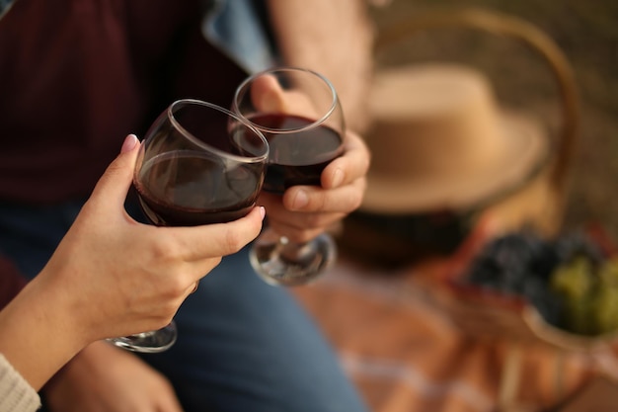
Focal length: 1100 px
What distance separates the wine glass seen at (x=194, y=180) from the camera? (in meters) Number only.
0.81

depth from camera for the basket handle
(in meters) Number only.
1.33

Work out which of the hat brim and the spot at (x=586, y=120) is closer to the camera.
hat brim

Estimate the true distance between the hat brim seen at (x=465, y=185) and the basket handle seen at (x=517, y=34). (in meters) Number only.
0.21

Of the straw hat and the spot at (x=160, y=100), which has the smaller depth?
spot at (x=160, y=100)

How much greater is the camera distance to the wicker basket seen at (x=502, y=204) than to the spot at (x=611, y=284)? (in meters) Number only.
0.19

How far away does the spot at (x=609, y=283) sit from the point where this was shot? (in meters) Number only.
1.22

